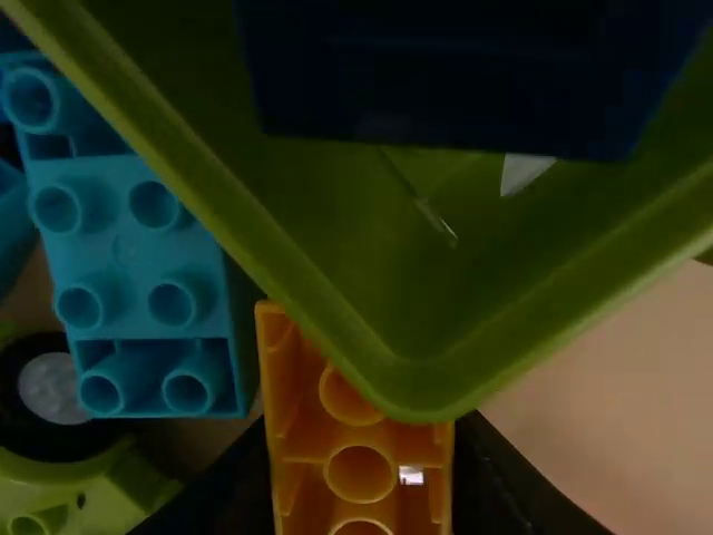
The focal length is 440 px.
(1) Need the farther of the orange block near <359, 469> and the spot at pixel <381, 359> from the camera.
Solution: It would be the orange block near <359, 469>.
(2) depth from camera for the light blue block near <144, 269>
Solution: Around 7.3 cm.
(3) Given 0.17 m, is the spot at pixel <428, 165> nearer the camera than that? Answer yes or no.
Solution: Yes
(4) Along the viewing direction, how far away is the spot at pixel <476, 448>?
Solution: That's 7.2 cm.
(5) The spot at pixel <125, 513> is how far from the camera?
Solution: 8.9 cm.
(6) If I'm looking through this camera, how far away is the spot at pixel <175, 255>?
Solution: 7.3 cm, roughly.
